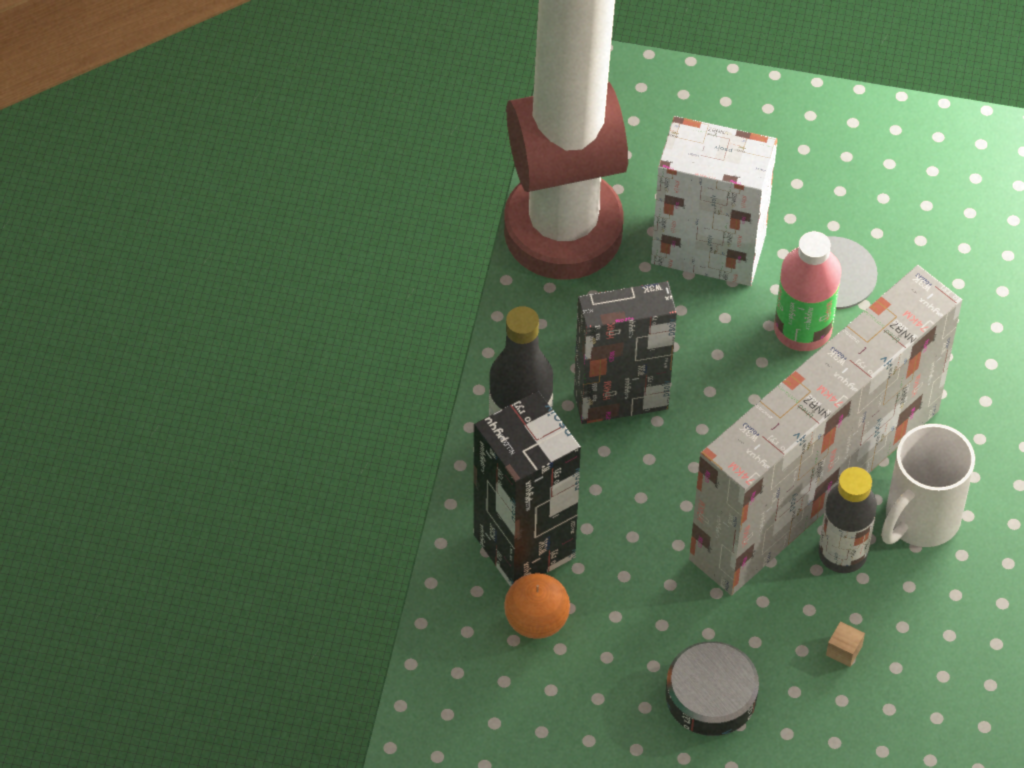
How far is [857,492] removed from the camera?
3227mm

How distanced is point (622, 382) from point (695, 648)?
28.3 cm

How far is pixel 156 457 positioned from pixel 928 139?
1.118 m

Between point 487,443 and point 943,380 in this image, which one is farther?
point 943,380

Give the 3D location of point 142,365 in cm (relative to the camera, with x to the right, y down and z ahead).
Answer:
(-45.5, -2.3, 430.9)

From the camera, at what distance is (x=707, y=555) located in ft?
10.827

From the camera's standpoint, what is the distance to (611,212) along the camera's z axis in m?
3.514

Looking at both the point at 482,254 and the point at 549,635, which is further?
the point at 482,254

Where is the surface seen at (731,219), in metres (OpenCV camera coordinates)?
(0.215, -0.161, 3.424)

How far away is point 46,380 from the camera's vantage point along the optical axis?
4.296 metres

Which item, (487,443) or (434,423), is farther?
(434,423)

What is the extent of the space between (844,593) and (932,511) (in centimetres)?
11.6

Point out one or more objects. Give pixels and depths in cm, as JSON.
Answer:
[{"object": "box", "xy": [822, 428], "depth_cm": 320.4}, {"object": "block", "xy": [845, 644], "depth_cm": 326.1}]

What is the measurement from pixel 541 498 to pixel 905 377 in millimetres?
370

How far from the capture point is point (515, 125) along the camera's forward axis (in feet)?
11.110

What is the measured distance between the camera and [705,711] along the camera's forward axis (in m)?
3.211

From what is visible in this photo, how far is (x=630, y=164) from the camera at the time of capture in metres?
3.590

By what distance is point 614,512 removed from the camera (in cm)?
336.5
